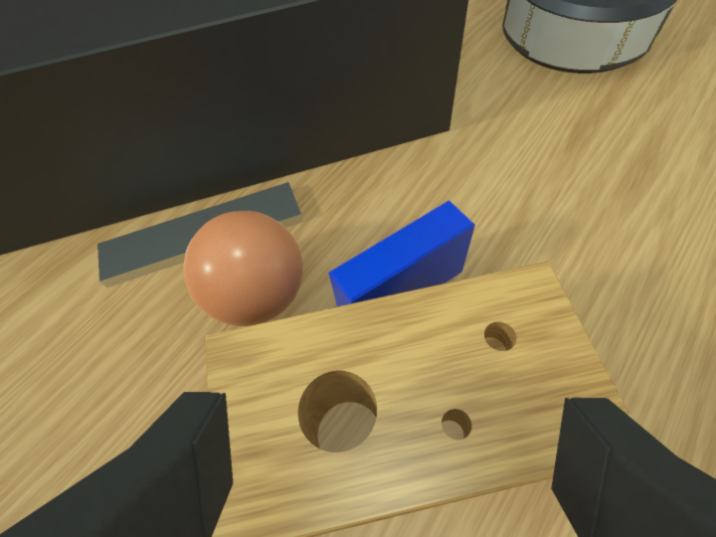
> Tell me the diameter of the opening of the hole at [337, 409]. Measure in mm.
22 mm.
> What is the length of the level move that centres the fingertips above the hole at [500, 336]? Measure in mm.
45 mm.
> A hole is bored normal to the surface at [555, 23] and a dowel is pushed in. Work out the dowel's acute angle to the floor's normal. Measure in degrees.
90°.
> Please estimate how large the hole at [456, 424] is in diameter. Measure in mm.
8 mm.
